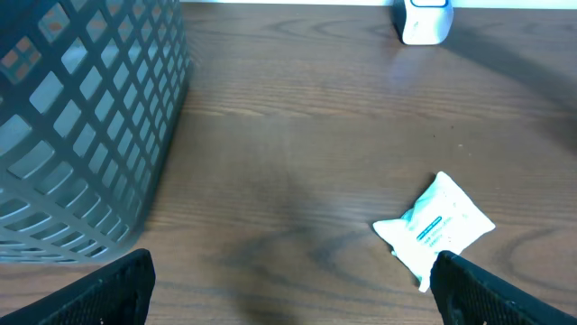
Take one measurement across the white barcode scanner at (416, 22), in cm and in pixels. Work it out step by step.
True span: about 10.9 cm
Endpoints: (393, 22), (452, 22)
Apparent span = 452 - 393 = 59 px
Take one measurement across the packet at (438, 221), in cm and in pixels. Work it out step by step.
True span: about 11.0 cm
Endpoints: (398, 258), (466, 196)
Apparent span = sqrt((466 - 398)^2 + (258 - 196)^2) = 92 px
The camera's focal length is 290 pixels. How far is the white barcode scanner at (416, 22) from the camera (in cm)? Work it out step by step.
Depth = focal length * true span / apparent span = 290 * 10.9 / 59 = 53.6 cm
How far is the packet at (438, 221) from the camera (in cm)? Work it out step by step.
Depth = focal length * true span / apparent span = 290 * 11.0 / 92 = 34.7 cm
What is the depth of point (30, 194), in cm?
17.5
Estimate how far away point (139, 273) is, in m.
0.092
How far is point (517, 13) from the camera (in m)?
0.643
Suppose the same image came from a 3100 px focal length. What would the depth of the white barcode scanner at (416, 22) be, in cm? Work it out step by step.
Depth = focal length * true span / apparent span = 3100 * 10.9 / 59 = 572.7 cm
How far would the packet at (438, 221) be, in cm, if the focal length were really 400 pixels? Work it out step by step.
Depth = focal length * true span / apparent span = 400 * 11.0 / 92 = 47.8 cm
